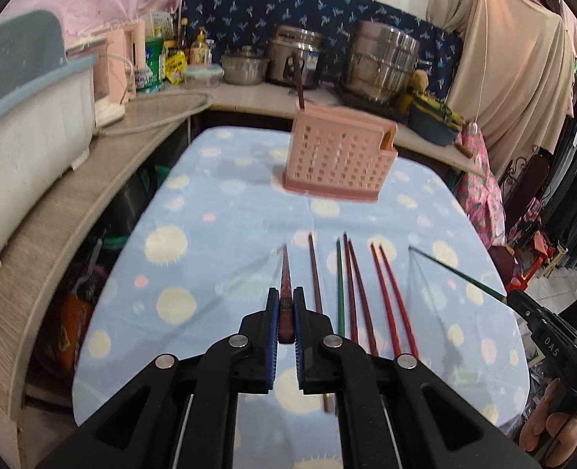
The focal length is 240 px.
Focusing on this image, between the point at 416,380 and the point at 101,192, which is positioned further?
the point at 101,192

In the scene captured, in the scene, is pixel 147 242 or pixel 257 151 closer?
pixel 147 242

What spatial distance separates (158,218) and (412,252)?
404 millimetres

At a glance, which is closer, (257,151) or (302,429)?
(302,429)

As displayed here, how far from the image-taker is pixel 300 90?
0.292 meters

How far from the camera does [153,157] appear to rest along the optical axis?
66.1cm

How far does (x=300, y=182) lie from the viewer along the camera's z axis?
40.4cm

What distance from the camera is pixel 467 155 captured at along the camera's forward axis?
0.796m

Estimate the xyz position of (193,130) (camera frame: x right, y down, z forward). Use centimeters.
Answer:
(-31.8, -34.8, 71.1)

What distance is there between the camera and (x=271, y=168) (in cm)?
45.7

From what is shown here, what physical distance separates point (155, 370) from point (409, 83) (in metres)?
1.078

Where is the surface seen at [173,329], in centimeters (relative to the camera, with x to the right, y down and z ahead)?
(-12.2, 10.1, 22.1)

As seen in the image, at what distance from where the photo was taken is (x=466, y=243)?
40.4cm

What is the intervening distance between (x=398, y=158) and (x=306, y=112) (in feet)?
1.382

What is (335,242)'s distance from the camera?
0.347 metres

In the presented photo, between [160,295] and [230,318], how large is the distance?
8.7cm

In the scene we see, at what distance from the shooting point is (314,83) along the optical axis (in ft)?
2.776

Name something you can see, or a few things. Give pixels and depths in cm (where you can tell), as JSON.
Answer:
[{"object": "dark red chopstick", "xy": [285, 275]}, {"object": "white dish rack", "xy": [27, 134]}, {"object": "wooden counter", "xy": [50, 228]}, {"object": "blue dotted tablecloth", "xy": [206, 228], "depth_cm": 32.4}, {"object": "pink perforated utensil holder", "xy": [338, 155], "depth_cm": 36.2}]
